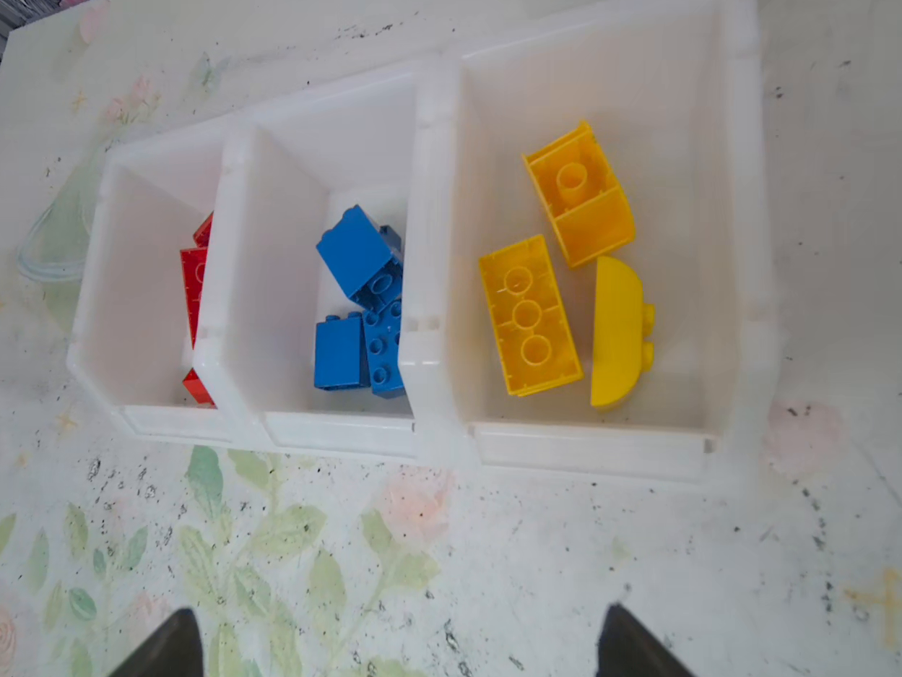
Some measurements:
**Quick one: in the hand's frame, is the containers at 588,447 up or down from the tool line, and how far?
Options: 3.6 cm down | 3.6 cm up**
3.6 cm down

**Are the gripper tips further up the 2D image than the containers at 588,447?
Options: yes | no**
no

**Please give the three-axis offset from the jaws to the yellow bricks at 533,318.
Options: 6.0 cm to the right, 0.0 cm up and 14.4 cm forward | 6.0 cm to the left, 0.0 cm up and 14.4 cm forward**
6.0 cm to the right, 0.0 cm up and 14.4 cm forward

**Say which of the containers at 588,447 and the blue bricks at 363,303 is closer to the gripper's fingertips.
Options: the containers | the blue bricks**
the containers

